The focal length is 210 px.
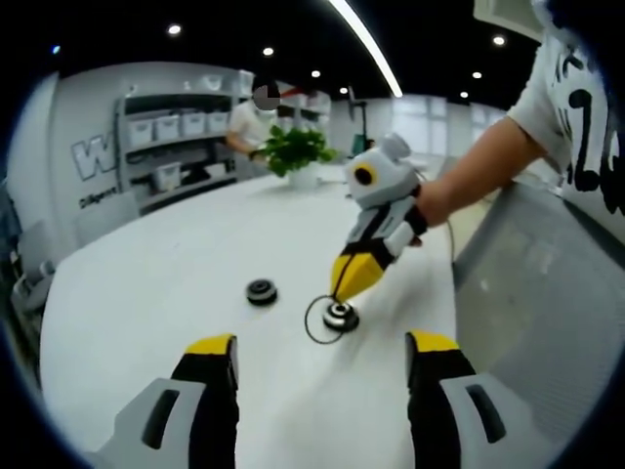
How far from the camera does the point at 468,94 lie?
118.06 inches

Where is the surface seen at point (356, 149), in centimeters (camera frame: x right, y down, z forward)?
(39.7, -95.7, 202.0)

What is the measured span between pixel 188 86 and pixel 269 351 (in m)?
2.561

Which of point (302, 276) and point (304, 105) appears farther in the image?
point (304, 105)

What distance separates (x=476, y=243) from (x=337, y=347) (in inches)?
11.54

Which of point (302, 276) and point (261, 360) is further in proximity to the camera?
point (302, 276)

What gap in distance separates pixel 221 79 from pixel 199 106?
0.438 m

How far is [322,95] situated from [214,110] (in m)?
2.869

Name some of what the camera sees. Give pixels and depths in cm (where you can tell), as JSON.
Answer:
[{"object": "ring", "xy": [308, 330]}, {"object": "potted plant", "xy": [294, 152], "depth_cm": 82.7}]

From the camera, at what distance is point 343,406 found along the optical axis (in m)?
0.136

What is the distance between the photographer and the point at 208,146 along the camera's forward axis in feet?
7.724

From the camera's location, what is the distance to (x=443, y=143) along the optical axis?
12.677ft

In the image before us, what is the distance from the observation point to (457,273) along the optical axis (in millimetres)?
318

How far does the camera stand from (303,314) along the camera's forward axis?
0.808ft

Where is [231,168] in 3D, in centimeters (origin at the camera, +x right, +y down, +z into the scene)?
(-120.5, -99.9, 257.3)

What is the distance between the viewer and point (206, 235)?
1.589ft

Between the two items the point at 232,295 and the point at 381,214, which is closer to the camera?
the point at 381,214

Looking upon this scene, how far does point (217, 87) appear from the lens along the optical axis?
1742mm
